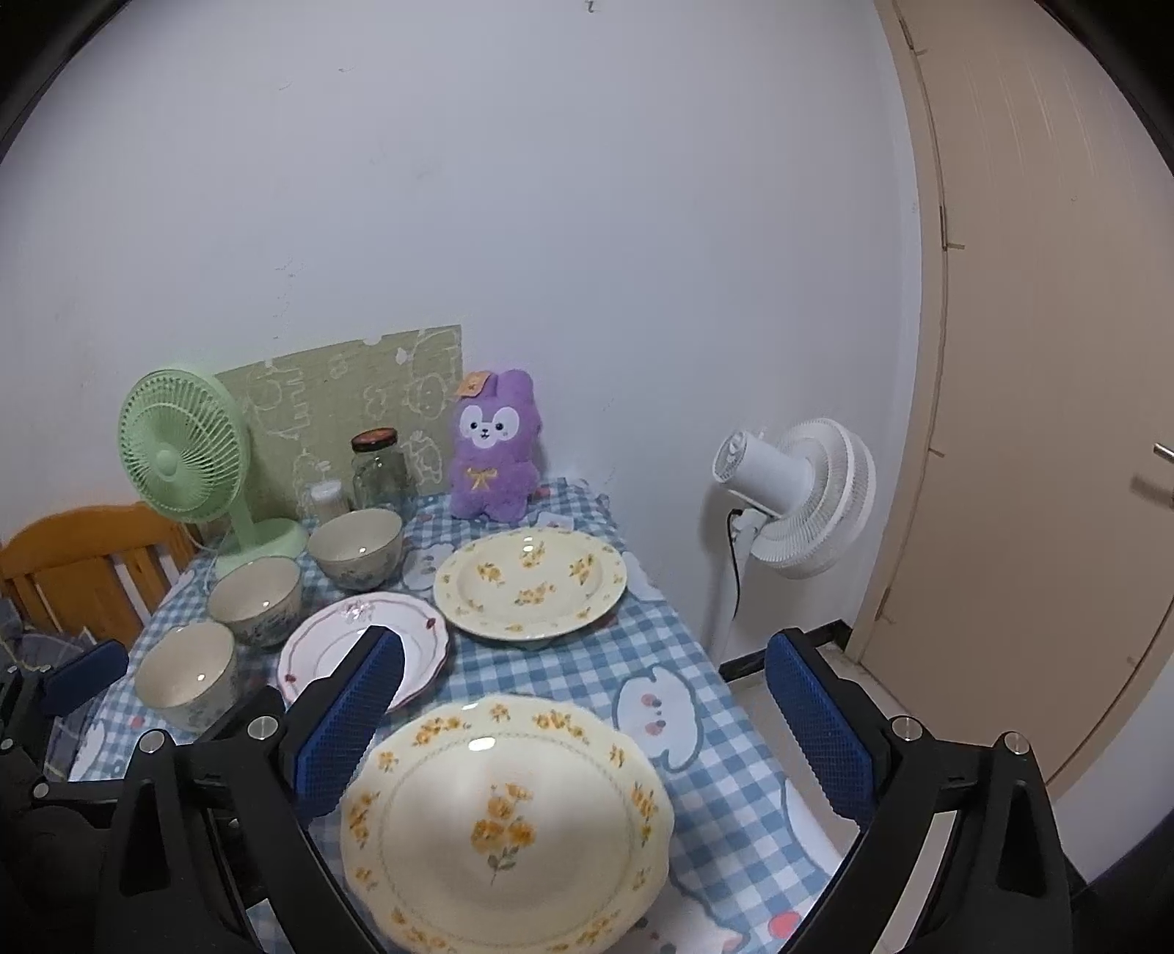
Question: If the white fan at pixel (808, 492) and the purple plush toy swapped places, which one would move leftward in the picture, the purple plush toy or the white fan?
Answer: the white fan

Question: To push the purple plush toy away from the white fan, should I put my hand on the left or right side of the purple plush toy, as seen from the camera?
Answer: right

